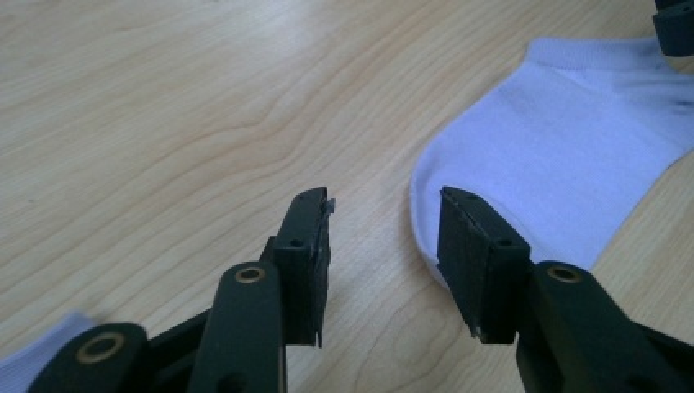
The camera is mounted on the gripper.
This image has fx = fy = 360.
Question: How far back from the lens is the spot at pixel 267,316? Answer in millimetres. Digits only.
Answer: 60

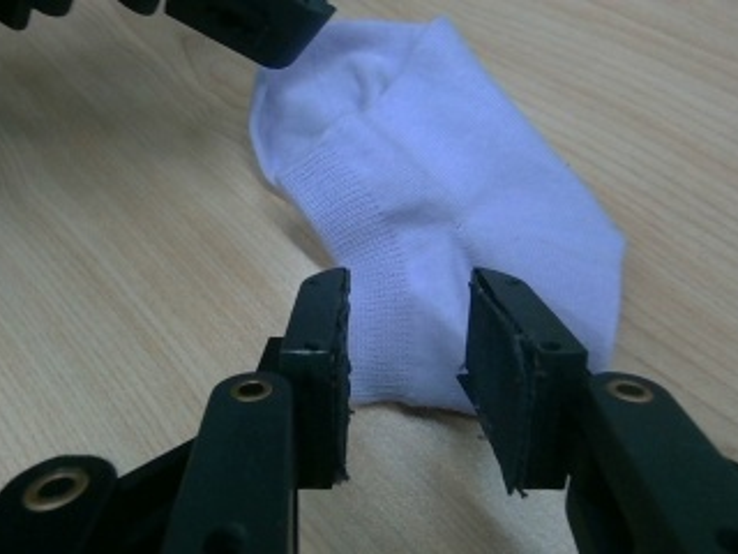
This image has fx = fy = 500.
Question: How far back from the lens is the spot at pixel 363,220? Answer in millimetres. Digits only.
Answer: 129

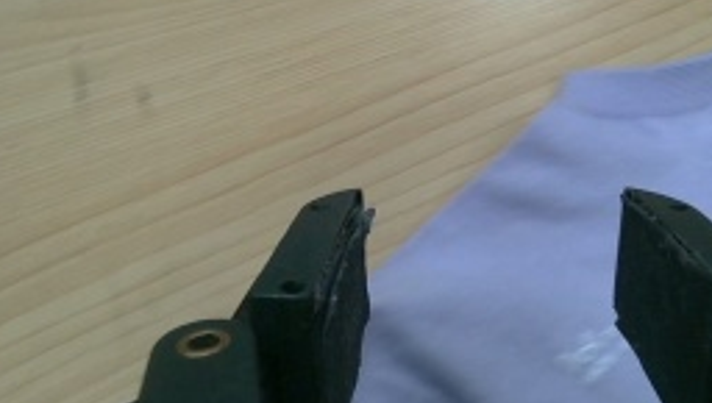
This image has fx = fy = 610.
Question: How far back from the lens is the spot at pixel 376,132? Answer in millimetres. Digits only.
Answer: 201

